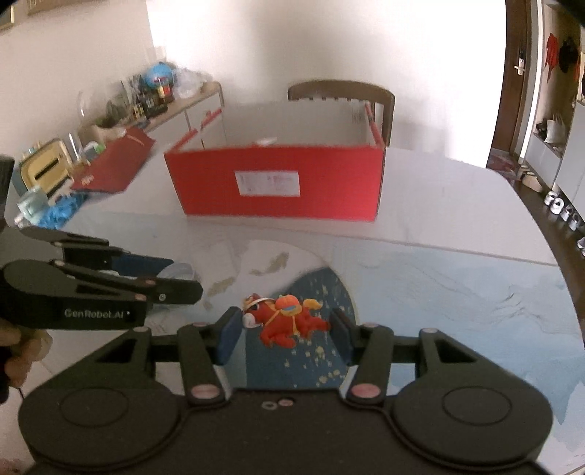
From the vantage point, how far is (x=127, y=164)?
0.534 metres

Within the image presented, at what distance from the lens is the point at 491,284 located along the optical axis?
25.0 centimetres

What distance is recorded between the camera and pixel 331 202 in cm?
33.4

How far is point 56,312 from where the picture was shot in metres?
0.092

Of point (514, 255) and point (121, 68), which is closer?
point (514, 255)

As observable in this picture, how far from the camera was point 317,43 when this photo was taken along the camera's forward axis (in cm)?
86.9

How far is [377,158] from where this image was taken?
0.277m

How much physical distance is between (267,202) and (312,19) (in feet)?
3.195

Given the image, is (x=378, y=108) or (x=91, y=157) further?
(x=378, y=108)

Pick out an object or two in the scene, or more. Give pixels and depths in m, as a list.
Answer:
- red toy [285,321]: 0.136 m

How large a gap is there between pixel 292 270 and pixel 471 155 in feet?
3.911

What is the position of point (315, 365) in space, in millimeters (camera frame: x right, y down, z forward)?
(25, 100, 219)

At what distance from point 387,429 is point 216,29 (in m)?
1.364

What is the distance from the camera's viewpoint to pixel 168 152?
315mm

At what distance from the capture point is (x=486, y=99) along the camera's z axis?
0.788 meters

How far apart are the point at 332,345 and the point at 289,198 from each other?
190mm

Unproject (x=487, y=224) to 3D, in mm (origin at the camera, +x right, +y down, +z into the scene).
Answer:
(296, -36, 321)

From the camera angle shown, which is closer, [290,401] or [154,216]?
[290,401]
